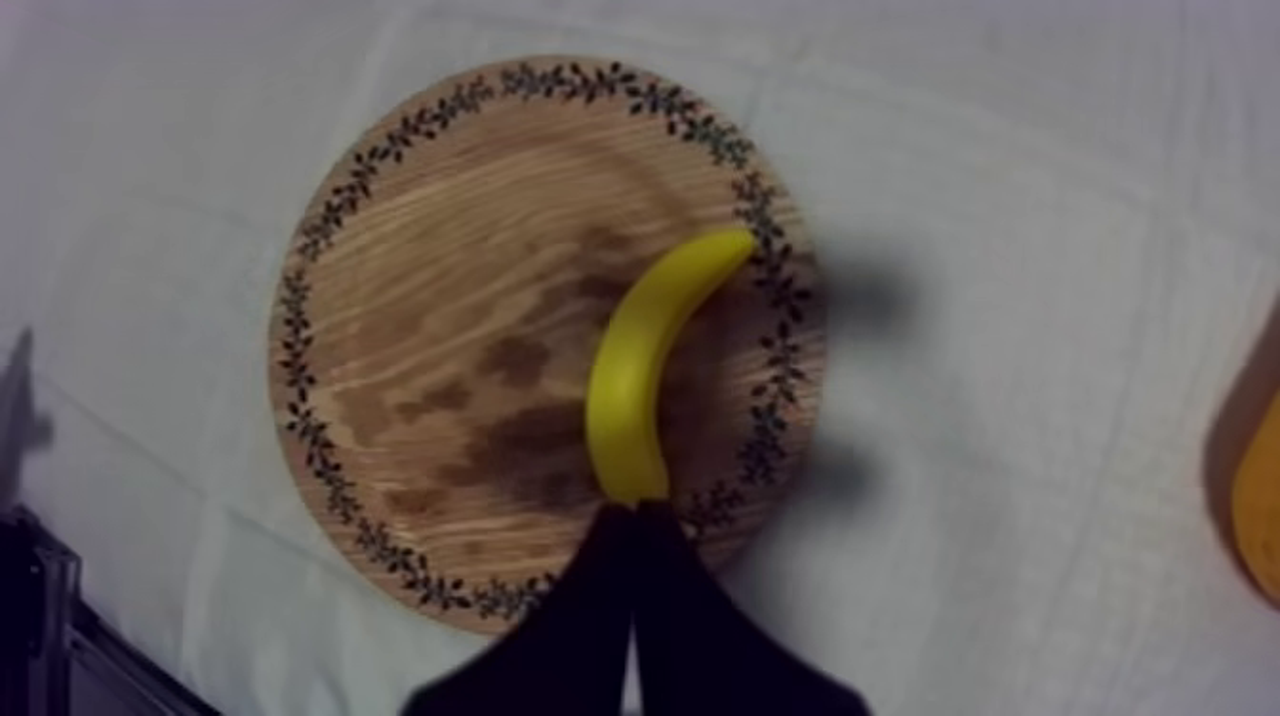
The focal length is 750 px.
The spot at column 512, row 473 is 0.0 centimetres above the table.
